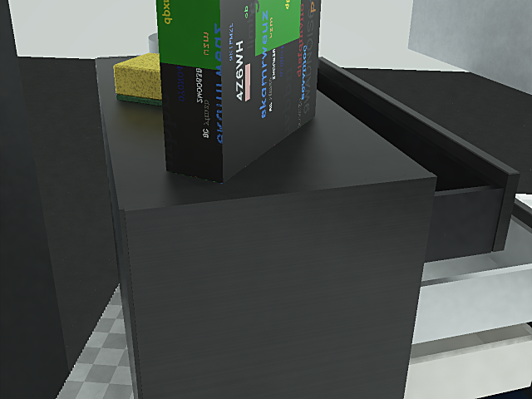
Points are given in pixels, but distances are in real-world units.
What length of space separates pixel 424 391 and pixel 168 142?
36.4 centimetres

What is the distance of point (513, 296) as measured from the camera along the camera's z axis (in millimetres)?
586

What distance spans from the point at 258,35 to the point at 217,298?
0.679ft

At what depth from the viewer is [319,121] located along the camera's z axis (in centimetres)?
60.1

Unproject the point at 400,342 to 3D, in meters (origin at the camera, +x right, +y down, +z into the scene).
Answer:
(0.122, 0.130, 0.546)

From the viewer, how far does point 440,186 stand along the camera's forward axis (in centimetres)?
60.7

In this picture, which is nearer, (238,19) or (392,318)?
(238,19)

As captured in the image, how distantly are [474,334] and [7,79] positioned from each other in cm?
106.5

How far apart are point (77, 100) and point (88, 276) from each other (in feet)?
7.699

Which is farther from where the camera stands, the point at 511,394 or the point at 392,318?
the point at 511,394

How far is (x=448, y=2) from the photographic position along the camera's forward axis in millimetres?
5358

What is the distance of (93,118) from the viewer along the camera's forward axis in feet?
12.757

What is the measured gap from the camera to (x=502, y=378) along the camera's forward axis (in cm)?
63.4

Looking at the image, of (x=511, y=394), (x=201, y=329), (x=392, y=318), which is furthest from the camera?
(x=511, y=394)

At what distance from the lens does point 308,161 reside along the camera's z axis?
50.4cm

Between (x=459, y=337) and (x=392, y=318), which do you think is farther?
(x=459, y=337)

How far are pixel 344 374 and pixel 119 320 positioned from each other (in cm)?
47.2

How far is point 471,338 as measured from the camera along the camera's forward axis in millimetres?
721

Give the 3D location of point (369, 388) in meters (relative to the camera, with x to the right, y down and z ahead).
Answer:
(0.097, 0.177, 0.560)

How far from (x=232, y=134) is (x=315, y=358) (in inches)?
8.35

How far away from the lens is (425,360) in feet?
1.940

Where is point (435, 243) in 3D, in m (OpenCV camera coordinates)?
(0.150, 0.039, 0.529)

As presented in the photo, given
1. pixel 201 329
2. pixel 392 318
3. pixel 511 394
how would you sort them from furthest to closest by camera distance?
pixel 511 394, pixel 392 318, pixel 201 329
